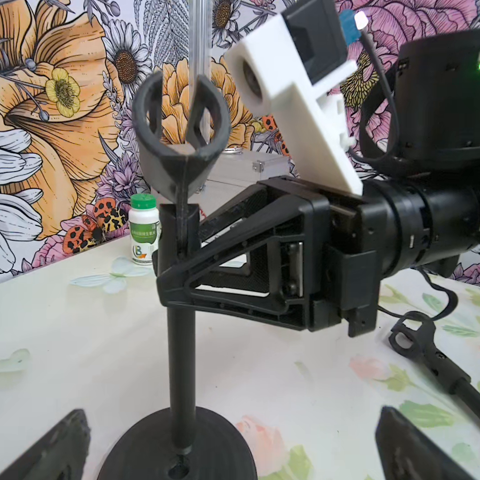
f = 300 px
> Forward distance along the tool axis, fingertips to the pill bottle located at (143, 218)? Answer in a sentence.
Only counting the approach direction, the pill bottle located at (143, 218) is forward of the fingertip plane by 0.392 m.
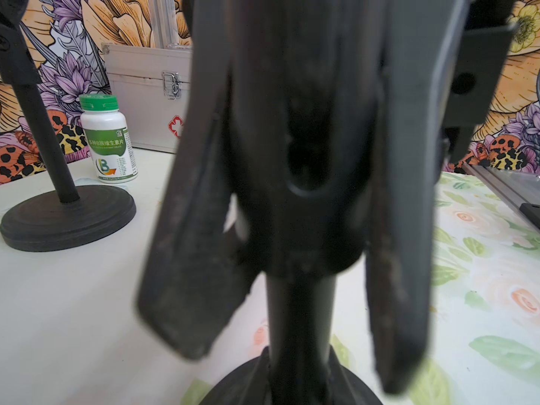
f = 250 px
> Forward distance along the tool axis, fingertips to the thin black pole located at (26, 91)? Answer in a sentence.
Only counting the approach direction, the thin black pole located at (26, 91) is forward of the fingertip plane by 0.184 m.
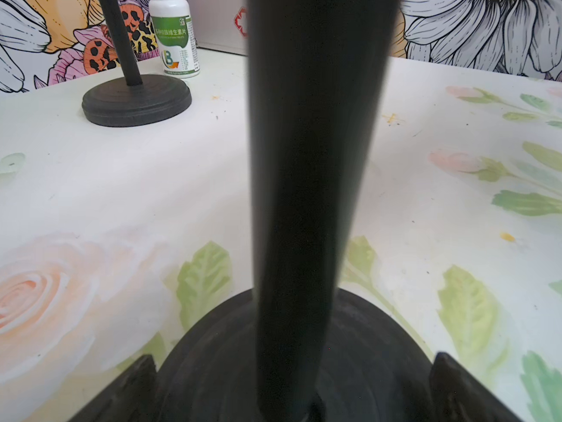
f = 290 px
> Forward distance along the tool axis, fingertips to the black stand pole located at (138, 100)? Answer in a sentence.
Only counting the approach direction, the black stand pole located at (138, 100) is forward of the fingertip plane by 0.265 m.
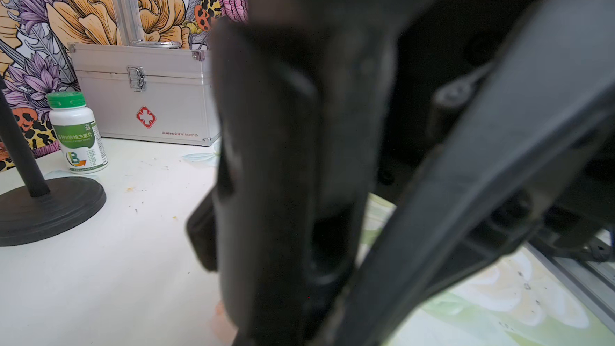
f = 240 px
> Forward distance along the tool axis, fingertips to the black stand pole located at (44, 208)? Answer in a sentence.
Only counting the approach direction, the black stand pole located at (44, 208) is forward of the fingertip plane by 0.160 m.
